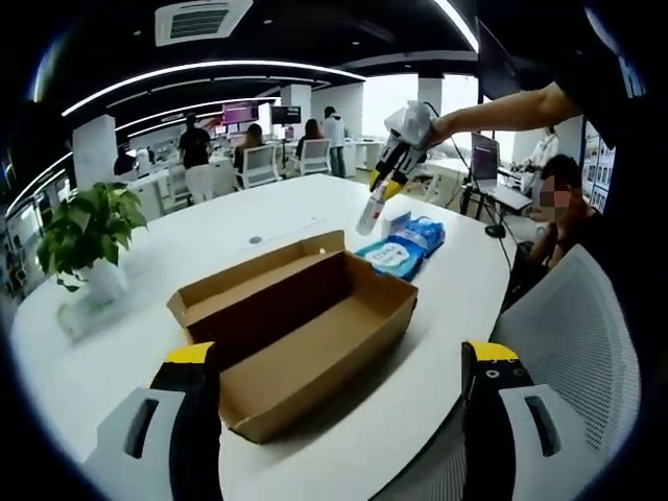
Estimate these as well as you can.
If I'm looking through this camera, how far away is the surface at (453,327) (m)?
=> It's 0.338 meters away.
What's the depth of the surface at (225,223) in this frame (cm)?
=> Around 69.7 centimeters.
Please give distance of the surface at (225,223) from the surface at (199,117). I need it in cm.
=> My estimate is 644.7 centimeters.
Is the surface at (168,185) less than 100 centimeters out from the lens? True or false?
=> false
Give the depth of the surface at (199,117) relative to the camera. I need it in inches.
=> About 178.1 inches from the camera.
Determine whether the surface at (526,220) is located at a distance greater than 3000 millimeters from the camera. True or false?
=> false
